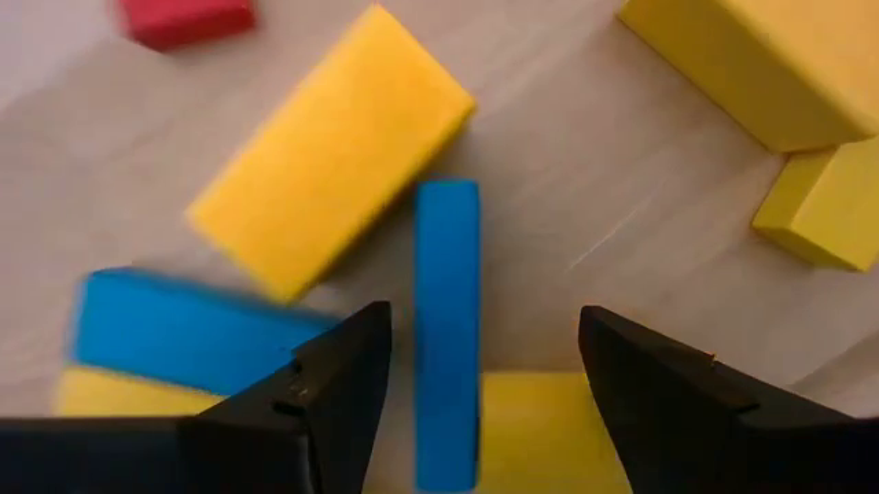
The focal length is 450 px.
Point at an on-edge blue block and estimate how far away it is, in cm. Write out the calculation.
Pixel: (449, 316)
Edges: (416, 334), (478, 334)
Size in pixels = 478 − 416 = 62 px
Physical size ≈ 1.4 cm
Depth = focal length × physical size ÷ size in pixels = 450 × 1.4 ÷ 62 = 10.2 cm
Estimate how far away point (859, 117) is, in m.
0.092
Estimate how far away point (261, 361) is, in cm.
11.3
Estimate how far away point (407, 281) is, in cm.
12.4
